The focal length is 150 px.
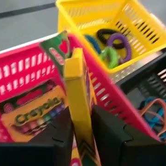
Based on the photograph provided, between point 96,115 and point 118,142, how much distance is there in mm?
29

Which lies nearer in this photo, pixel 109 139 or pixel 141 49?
pixel 109 139

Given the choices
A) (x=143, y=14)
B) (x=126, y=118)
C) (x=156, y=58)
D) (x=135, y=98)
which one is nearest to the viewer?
(x=126, y=118)

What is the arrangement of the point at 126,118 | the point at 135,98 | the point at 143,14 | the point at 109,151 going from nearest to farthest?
the point at 109,151
the point at 126,118
the point at 135,98
the point at 143,14

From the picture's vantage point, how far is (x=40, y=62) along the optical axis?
158 millimetres

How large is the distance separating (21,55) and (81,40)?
0.222 ft

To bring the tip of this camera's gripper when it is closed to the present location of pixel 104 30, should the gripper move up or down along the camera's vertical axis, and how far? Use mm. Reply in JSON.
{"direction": "up", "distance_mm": 112}

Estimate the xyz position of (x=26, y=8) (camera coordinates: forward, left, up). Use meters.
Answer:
(1.337, 0.518, 0.688)

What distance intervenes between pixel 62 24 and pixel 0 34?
112.5 centimetres

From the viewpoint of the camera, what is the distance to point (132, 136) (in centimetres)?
6.5

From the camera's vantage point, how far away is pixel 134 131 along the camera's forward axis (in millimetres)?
69

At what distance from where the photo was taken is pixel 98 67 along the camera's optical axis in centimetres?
15.3

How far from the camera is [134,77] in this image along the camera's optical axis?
191 mm

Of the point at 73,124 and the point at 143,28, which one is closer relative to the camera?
the point at 73,124

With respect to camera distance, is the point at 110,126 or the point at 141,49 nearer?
the point at 110,126

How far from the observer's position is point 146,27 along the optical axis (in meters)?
0.261

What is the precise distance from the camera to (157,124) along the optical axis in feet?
0.709

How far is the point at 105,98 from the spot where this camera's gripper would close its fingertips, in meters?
0.054

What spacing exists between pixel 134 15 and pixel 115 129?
25.1cm

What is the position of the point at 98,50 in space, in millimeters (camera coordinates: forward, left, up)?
(235, -23, 51)

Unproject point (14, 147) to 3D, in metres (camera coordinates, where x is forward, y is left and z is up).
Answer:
(0.033, 0.016, -0.015)

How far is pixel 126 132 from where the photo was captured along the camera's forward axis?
0.224ft

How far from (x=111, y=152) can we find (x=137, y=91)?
0.190 metres

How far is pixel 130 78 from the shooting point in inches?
6.95

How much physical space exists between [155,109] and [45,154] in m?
0.232

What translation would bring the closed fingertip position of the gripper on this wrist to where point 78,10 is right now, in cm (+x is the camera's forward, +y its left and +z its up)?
(9.7, 0.7, 12.1)

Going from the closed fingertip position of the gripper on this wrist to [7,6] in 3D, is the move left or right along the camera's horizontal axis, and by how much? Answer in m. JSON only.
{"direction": "left", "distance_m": 0.671}
